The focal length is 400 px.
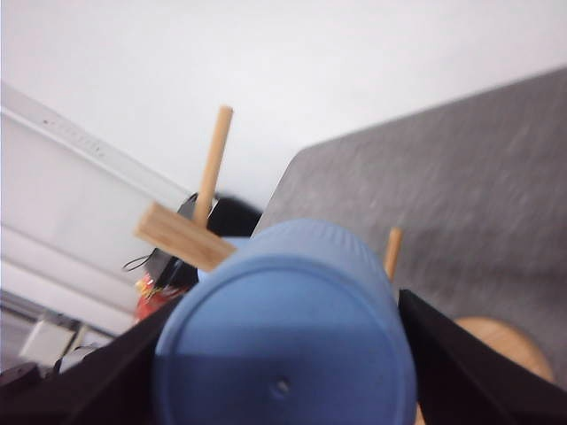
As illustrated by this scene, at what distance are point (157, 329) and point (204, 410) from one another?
23 millimetres

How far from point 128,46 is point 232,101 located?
0.320m

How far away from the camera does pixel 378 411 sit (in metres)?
0.091

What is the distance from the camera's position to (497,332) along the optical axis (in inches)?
15.03

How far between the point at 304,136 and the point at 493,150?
0.586m

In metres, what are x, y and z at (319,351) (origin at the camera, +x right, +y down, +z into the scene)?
(0.007, 0.033, 0.093)

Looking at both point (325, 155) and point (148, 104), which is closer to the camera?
point (325, 155)

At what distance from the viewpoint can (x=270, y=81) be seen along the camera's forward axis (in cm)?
90.1

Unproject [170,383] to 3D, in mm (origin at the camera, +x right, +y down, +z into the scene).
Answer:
(-29, 42, 98)

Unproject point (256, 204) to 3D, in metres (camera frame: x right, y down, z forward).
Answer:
(-0.157, -0.029, 1.805)

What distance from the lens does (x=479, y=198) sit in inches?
19.70

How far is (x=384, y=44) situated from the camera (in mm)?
628

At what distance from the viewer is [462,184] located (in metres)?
0.536

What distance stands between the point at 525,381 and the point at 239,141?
49.78 inches

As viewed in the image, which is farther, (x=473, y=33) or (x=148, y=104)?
(x=148, y=104)

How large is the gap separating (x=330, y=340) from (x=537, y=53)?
563mm

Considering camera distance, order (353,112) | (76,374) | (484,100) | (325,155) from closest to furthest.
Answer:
(76,374) → (484,100) → (353,112) → (325,155)

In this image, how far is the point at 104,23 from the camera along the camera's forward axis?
1038 mm

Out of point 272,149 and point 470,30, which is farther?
point 272,149

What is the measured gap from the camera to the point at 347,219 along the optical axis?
2.351ft

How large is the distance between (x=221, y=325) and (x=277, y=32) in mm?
723

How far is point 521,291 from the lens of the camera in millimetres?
397

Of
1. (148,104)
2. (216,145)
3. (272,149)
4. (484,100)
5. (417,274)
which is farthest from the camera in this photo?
(148,104)
